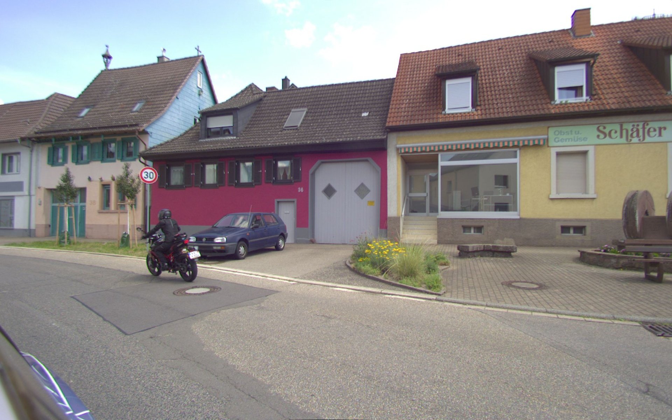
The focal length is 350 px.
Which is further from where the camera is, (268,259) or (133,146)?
(133,146)

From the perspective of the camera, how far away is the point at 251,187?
16.8 metres

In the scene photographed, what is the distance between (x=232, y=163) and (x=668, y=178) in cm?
1709

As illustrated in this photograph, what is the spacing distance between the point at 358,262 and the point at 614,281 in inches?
212

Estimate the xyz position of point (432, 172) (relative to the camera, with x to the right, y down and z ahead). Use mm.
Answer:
(4735, -1648, 16323)

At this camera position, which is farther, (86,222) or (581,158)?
(86,222)

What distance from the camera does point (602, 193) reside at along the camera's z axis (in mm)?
12264

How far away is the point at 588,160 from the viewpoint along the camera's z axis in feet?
41.1

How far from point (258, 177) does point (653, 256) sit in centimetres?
1412

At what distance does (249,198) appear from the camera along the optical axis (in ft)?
55.5

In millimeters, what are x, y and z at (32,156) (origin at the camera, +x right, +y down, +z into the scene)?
(-18641, -3162, 21847)

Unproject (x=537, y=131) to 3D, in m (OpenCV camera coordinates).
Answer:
(7.68, -2.81, 12.98)

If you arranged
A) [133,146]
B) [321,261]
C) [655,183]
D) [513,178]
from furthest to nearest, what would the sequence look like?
[133,146]
[513,178]
[655,183]
[321,261]

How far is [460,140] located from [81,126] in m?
21.6

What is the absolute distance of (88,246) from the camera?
16.1 m

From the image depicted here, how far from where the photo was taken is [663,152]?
11.7 metres

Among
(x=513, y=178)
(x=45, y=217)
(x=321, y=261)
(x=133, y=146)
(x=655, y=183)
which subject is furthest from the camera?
(x=45, y=217)

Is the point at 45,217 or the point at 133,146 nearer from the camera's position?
the point at 133,146

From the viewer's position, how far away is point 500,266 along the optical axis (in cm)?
857

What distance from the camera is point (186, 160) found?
1803 cm

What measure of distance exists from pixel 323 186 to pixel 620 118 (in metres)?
11.3

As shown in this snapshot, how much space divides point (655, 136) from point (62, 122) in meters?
30.7

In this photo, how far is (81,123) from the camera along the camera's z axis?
2202 centimetres
